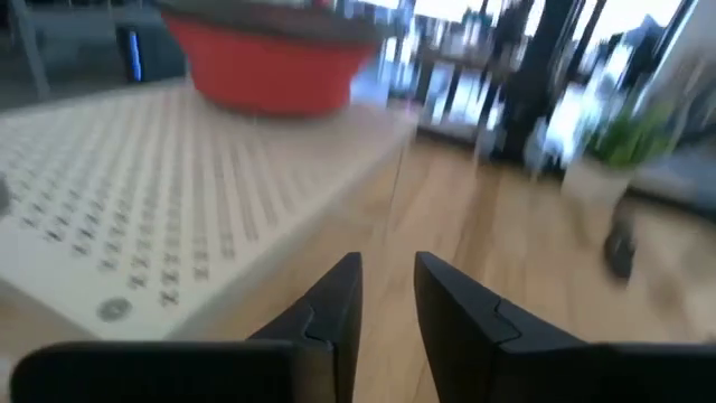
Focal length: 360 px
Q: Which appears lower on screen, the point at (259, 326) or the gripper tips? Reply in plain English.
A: In the picture, the point at (259, 326) appears lower than the gripper tips.
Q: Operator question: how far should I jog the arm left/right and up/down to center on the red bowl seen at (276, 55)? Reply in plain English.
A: Jog 67 mm left and 67 mm up.
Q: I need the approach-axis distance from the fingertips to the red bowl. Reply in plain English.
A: Around 168 mm to go.
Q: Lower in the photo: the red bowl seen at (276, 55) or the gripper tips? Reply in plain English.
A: In the photo, the gripper tips appear lower than the red bowl seen at (276, 55).
